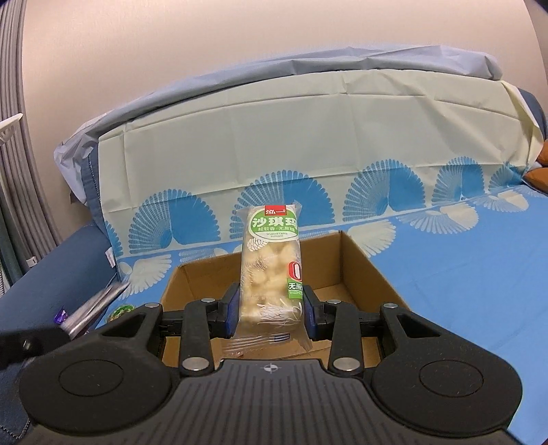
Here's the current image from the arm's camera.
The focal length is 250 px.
From the camera's viewpoint, the closer of the silver packet @ 96,304 and the green label @ 272,259 is the green label.
Relative to the camera, the point at 178,194 sits at a depth of 0.655 meters.
The estimated depth of the point at 88,227 from the camera is 0.637 meters.
The point at 103,122 is at a depth of 0.609 meters.
Along the camera's viewing axis, the point at 439,93 is 0.619 meters out.
